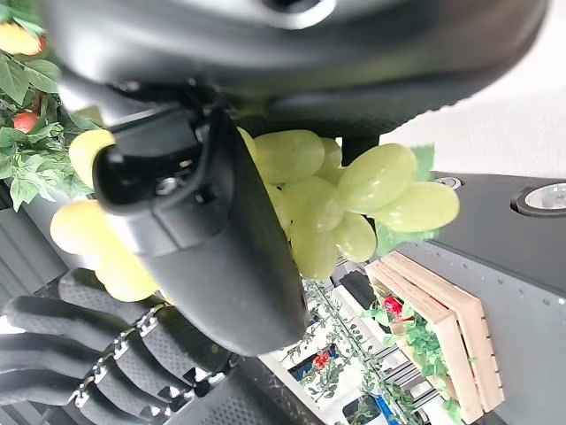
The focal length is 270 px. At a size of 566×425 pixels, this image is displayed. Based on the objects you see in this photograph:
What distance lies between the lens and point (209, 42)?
4.6 centimetres

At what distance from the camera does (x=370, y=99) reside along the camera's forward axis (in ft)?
0.207

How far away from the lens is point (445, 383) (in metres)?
0.822

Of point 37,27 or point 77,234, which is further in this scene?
point 37,27

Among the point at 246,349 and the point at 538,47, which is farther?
the point at 538,47

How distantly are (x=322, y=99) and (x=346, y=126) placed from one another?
0.023 metres

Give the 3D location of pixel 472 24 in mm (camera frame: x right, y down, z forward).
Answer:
(34, -35, 47)

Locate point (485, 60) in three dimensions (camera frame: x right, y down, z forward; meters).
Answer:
(0.043, -0.033, 0.056)

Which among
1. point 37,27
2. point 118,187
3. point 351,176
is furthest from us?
point 37,27

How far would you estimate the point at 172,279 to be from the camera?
0.062 m

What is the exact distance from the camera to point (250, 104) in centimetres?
6.3

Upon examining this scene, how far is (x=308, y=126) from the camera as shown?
86 mm

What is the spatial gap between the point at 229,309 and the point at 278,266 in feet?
0.058

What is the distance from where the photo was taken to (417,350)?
0.878 meters

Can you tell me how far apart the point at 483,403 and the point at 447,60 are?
0.989m

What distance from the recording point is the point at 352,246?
110mm

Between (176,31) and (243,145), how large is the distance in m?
0.026

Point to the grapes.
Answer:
(344,199)
